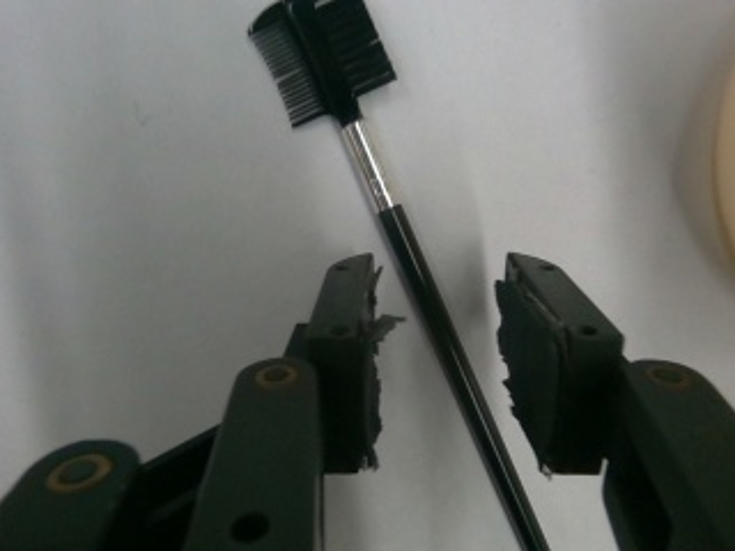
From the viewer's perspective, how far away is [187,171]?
0.364 feet

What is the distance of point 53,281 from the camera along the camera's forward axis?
0.111 meters

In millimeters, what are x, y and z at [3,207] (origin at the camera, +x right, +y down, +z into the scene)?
(-77, -14, 109)

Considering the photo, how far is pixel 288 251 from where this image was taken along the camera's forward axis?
4.49 inches

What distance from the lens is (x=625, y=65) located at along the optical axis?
0.115 m

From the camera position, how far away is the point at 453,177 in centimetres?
11.5

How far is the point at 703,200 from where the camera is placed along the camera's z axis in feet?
0.394

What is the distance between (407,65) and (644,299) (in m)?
0.081

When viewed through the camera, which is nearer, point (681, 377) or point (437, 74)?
point (681, 377)

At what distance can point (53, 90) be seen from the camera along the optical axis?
108mm

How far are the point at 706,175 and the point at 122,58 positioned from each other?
0.454 feet

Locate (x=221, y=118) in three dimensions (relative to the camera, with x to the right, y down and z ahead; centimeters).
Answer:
(-3.2, -3.4, 11.0)

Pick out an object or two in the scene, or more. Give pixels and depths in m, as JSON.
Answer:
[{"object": "white table", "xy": [81, 207], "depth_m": 0.110}, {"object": "thin black brush", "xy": [414, 276], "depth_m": 0.114}]

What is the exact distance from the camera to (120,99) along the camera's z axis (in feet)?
0.357

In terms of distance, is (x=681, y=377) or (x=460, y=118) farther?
(x=460, y=118)

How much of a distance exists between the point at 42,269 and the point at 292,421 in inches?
3.18

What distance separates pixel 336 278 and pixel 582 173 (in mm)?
69
